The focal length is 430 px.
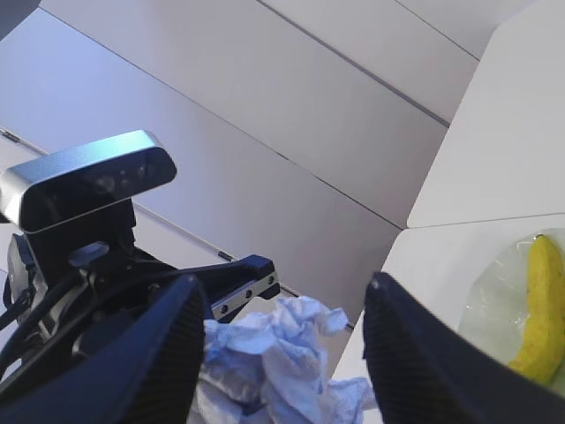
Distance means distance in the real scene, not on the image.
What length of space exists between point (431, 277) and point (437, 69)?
833 mm

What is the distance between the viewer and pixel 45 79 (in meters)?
1.402

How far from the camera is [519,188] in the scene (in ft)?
2.306

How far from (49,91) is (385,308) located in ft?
5.116

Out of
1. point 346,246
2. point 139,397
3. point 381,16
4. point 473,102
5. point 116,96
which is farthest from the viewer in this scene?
point 346,246

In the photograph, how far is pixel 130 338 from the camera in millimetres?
84

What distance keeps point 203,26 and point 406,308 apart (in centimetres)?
151.7

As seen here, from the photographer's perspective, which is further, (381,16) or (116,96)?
(116,96)

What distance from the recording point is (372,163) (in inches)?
61.48

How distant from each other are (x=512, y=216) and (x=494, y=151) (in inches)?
7.56

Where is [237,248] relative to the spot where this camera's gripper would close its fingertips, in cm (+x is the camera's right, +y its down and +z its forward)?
(-16.1, 16.1, 138.7)

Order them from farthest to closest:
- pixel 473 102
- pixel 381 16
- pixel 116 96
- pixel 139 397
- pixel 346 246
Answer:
pixel 346 246, pixel 116 96, pixel 381 16, pixel 473 102, pixel 139 397

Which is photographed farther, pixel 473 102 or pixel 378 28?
pixel 378 28

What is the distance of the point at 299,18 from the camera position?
145.7 centimetres

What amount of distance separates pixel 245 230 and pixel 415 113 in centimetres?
73.7

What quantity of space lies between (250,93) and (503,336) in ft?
3.816

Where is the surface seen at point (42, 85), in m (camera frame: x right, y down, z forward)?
(-0.774, -0.352, 1.400)

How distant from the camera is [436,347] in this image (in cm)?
8.0

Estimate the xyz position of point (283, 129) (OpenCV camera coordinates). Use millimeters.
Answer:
(-2, -231, 1521)

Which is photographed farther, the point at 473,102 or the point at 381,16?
the point at 381,16

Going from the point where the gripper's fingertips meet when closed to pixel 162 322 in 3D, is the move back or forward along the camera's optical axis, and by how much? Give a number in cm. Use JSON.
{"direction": "back", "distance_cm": 3.2}

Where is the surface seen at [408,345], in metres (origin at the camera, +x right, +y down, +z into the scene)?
(0.024, 0.029, 0.085)

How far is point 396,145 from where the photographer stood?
156.3 cm

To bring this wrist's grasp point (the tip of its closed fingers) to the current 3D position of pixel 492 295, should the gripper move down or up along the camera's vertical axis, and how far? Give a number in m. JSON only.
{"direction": "down", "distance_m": 0.105}

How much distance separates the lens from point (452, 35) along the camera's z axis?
4.074ft

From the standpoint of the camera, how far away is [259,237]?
1.520 m

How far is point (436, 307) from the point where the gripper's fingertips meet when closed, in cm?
67.6
